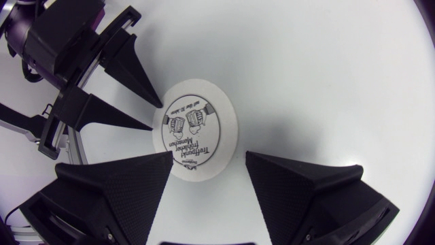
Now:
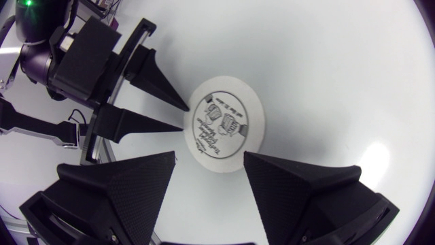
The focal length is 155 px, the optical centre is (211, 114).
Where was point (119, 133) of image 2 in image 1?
moved
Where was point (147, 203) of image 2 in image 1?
on the gripper
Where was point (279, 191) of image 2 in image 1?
on the gripper
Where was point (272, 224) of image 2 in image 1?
on the gripper
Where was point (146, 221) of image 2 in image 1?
on the gripper
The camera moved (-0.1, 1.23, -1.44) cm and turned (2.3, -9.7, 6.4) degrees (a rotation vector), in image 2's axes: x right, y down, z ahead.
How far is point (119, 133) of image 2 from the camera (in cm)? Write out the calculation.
Match in image 1: it moved, so can't triangulate
Estimated depth ≈ 11.6 cm
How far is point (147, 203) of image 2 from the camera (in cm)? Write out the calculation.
Match in image 1: it moves with the camera, so can't triangulate
Estimated depth ≈ 7.3 cm
